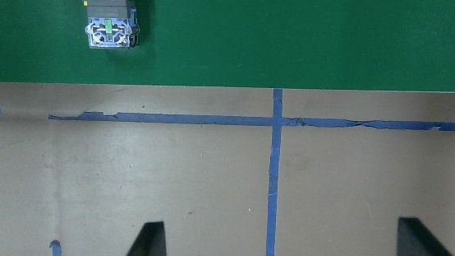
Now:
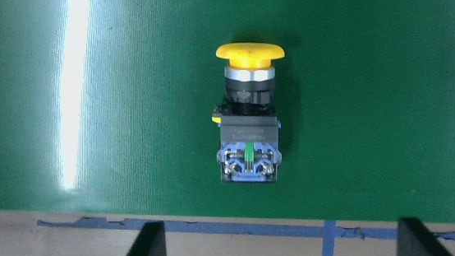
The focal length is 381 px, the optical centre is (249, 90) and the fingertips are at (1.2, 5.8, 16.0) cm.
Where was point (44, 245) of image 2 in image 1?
[54, 135]
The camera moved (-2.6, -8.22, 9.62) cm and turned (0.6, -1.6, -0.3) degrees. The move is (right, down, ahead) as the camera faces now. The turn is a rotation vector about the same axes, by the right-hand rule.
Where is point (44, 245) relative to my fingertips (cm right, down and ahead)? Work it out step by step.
Match in image 1: (54, 135)
Lens distortion: small
Without the rotation = (54, 135) rotated by (-0.6, 1.6, 0.3) degrees = (67, 137)
Shift in y = 137 - 245 = -108 px
Pixels from centre = 137 - 90 = 47 px
Depth = (focal length * move down - pixels from centre * move ahead) / shift = (381 * (-8.22) - 47 * 9.62) / (-108) = (-3131.82 - 452.14) / (-108) = -3583.96 / (-108) = 33.2 cm
Right of the camera = (x - centre x) * depth / focal length = (44 - 249) * 33.2 / 381 = -17.9 cm
Down from the camera = (y - centre y) * depth / focal length = (245 - 90) * 33.2 / 381 = 13.5 cm
Offset = (right, down, depth) - fingertips = (-17.9, 13.5, 33.2) - (1.2, 5.8, 16.0) = (-19.1, 7.7, 17.2) cm
Would closing now pinch that exact spot? no
